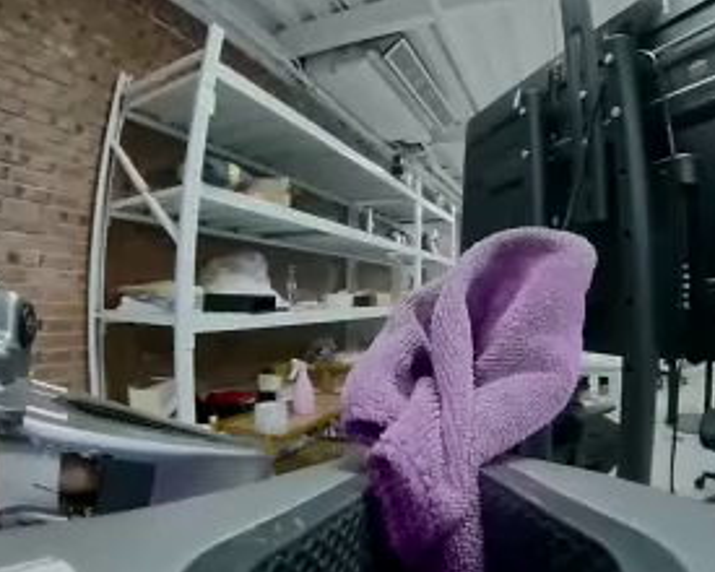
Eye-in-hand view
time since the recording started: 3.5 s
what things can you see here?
purple cloth, metal shelves, brick wall, spray bottle, black panel, ceiling vent
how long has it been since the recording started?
it's been 3.5 seconds since the recording started.
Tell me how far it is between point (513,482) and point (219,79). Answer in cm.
148.4
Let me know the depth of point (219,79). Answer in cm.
125.4
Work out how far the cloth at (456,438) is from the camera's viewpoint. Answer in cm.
9.3
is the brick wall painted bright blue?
no, it's brownish
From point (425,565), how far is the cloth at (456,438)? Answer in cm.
3.5
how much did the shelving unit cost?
i can't tell the price of the shelves from a photo.
